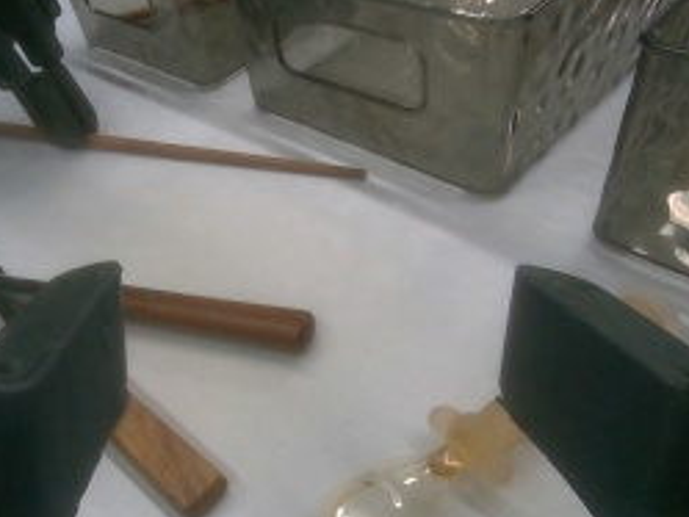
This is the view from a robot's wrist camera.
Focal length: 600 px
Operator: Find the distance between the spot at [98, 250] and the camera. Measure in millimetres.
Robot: 258
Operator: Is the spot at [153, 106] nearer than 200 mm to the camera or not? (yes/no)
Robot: no
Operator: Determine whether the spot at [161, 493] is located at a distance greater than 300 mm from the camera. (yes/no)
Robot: no
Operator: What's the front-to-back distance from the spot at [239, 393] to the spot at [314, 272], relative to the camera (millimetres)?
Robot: 38
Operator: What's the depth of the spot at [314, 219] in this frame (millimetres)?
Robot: 261
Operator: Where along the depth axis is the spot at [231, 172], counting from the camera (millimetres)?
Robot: 290
